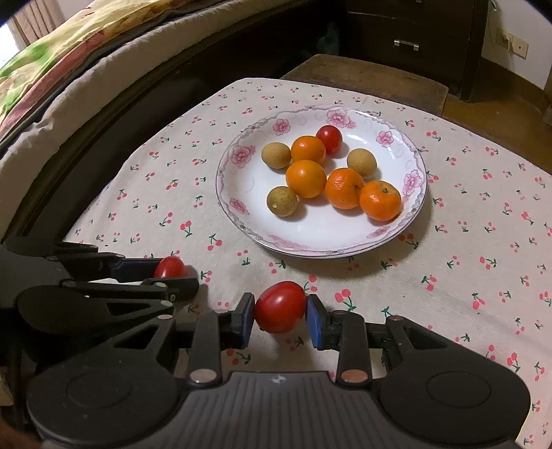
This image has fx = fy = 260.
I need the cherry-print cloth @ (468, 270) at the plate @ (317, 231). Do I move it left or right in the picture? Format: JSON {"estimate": "left"}
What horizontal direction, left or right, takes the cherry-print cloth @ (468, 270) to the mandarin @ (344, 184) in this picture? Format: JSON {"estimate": "left"}
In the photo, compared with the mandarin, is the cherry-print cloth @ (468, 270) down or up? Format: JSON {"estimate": "down"}
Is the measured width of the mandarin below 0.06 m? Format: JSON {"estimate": true}
